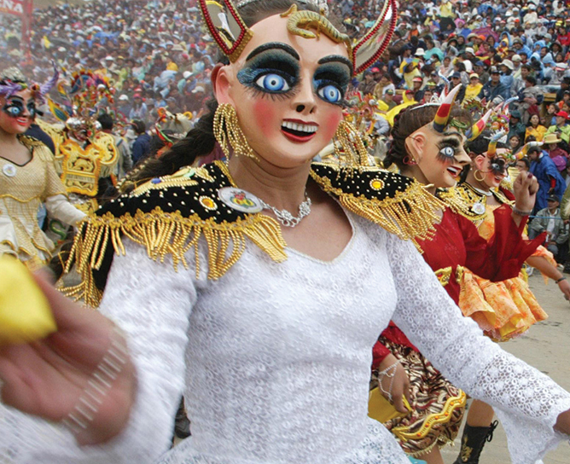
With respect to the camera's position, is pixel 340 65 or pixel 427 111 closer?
pixel 340 65

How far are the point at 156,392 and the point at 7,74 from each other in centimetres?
339

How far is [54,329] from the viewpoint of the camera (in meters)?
0.83

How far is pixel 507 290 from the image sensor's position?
13.4 feet

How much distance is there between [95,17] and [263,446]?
26902 mm

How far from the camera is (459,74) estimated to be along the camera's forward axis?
14308mm

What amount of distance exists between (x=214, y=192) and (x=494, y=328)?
2.76 meters

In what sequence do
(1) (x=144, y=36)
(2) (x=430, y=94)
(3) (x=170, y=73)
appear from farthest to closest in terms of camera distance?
1. (1) (x=144, y=36)
2. (3) (x=170, y=73)
3. (2) (x=430, y=94)

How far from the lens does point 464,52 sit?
16.4 m

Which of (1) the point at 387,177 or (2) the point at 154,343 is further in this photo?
(1) the point at 387,177

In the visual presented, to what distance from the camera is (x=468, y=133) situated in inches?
145

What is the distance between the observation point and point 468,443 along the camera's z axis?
12.0 ft

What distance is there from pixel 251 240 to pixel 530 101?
1245 centimetres

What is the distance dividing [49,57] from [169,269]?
18.9 m

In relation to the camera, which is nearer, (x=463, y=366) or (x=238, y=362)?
(x=238, y=362)

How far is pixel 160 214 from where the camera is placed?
143 centimetres

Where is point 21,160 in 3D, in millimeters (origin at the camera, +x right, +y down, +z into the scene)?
(-1440, -390, 4020)

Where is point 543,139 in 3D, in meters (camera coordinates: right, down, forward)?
(4.10, -1.47, 12.01)

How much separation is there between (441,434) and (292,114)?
4.84 feet

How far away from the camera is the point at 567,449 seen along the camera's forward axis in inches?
173

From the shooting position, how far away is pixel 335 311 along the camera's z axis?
4.88 ft

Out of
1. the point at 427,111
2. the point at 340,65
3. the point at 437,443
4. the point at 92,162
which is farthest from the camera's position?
the point at 92,162

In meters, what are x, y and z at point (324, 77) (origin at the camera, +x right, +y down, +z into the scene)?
(0.09, -0.35, 1.69)
